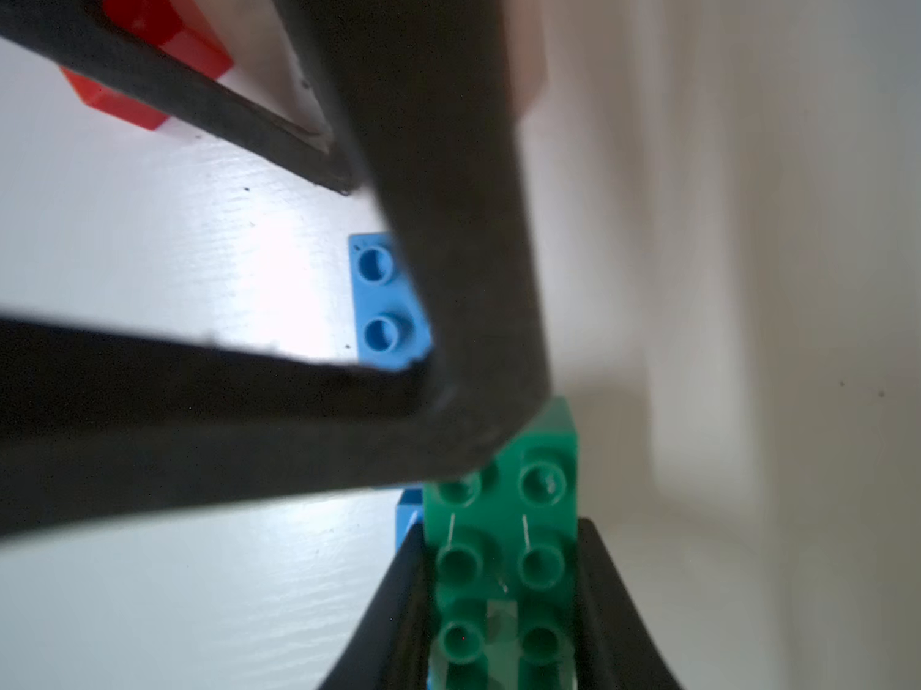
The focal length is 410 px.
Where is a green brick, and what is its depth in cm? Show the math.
Location: (499, 517)
Endpoints: (426, 543), (574, 543)
Apparent size = 574 − 426 = 148 px
Physical size ≈ 2.9 cm
Depth = focal length × physical size / apparent size = 410 × 2.9 / 148 = 8.0 cm
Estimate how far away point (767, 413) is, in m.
0.13
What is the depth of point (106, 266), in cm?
12.1
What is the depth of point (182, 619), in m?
0.13
